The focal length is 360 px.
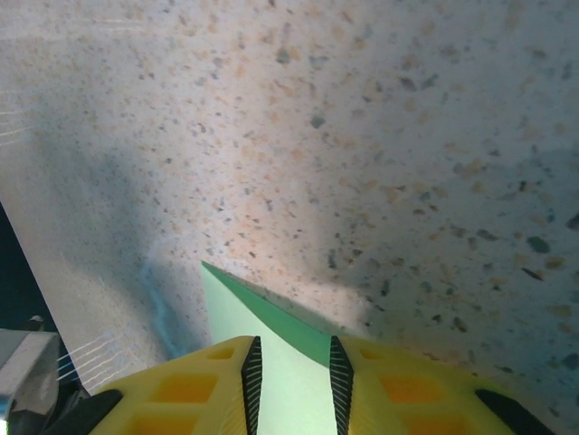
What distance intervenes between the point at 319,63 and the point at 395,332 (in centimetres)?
6.7

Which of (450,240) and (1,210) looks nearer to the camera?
(450,240)

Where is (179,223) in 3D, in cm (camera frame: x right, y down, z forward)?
(-4.8, 0.1, 15.2)

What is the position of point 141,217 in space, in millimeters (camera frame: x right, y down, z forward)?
(-76, -2, 180)

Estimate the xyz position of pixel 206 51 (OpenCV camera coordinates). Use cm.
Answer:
(-2.4, -4.9, 10.2)

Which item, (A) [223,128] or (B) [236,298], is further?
(B) [236,298]

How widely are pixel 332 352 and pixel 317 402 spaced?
0.047 meters

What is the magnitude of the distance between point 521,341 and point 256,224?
0.076 meters

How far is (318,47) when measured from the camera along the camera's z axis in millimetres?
77

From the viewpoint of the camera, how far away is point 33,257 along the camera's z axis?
54.7cm

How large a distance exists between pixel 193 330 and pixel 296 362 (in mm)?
81

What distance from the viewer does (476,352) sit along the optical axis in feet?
0.247

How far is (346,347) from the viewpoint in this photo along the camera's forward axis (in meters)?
0.080

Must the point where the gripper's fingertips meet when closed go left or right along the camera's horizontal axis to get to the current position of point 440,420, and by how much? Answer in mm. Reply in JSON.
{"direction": "right", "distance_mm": 23}

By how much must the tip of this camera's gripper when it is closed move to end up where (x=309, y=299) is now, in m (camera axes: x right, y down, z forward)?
(0.004, -0.011, 0.015)

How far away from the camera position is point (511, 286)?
2.59 inches

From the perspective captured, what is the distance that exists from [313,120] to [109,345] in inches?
14.39

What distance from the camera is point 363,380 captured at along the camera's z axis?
66 mm

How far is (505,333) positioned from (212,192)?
0.096 metres

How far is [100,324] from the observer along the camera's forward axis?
1.151 feet

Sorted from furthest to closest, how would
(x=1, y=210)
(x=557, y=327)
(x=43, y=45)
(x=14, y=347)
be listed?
(x=1, y=210) → (x=43, y=45) → (x=14, y=347) → (x=557, y=327)

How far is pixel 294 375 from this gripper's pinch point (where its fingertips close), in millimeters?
40

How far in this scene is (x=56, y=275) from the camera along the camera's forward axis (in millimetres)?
443

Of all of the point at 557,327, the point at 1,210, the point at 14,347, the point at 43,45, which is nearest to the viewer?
the point at 557,327

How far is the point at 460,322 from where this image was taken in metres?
0.075

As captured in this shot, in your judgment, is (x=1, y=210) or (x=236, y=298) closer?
(x=236, y=298)

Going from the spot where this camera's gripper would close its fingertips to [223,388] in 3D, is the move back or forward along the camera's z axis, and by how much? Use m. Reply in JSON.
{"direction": "back", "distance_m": 0.030}
